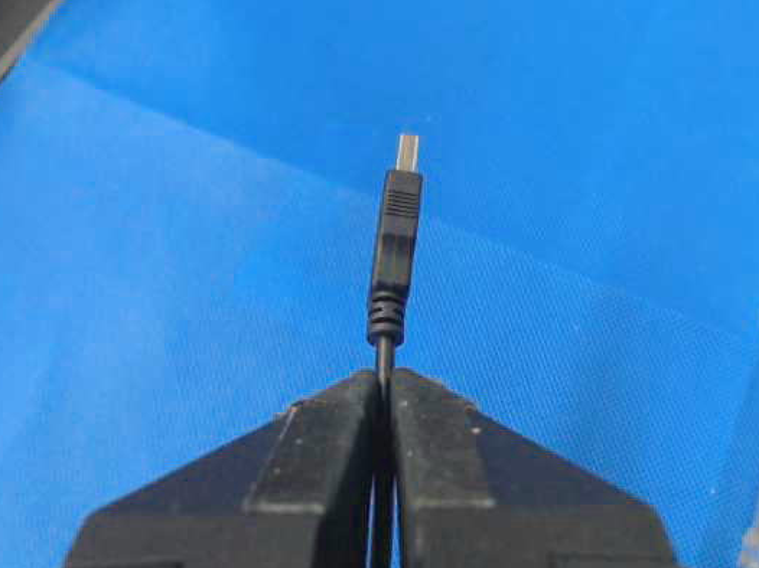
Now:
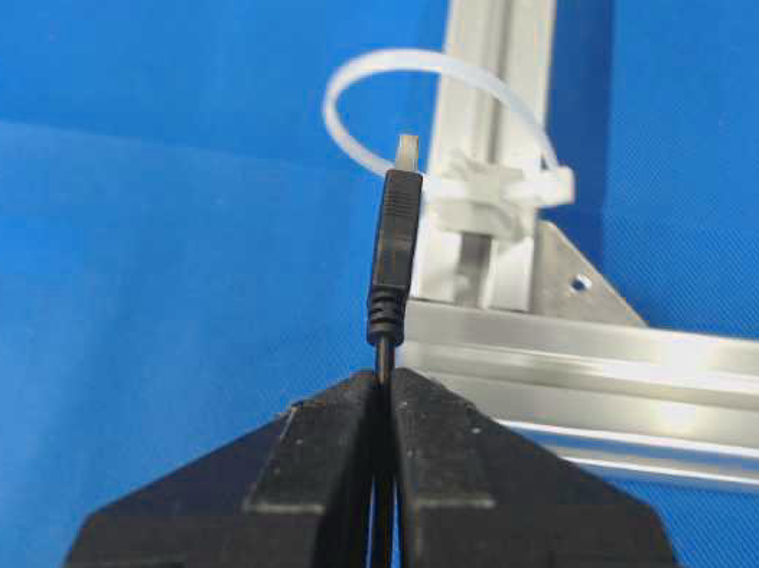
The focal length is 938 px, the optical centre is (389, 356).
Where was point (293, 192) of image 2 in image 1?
[653, 333]
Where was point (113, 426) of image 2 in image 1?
hidden
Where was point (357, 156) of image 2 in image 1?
out of view
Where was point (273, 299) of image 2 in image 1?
[618, 445]
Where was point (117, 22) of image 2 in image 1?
[496, 112]
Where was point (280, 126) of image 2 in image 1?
[648, 258]
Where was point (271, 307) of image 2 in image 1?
[615, 454]
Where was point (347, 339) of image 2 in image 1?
[690, 509]
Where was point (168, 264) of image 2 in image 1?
[515, 382]
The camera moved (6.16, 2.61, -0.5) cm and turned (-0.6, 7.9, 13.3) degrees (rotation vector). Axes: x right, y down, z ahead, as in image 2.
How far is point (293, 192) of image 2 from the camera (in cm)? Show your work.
Match in image 1: (653, 333)
Lens distortion: small
Corrected for the turn = (653, 333) rotated by (0.6, -7.9, -13.3) degrees = (506, 280)
Disparity in x = 506 - 293 = 213 px
Pixels from centre = 506 - 389 = 117 px
Depth = (focal length * move right - pixels from centre * move ahead) / disparity = (938 * 6.16 - 117 * (-0.5)) / 213 = (5778.08 - (-58.5)) / 213 = 5836.58 / 213 = 27.4 cm
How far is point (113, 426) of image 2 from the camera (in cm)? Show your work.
Match in image 1: hidden, so can't triangulate
Depth ~ 24.2 cm
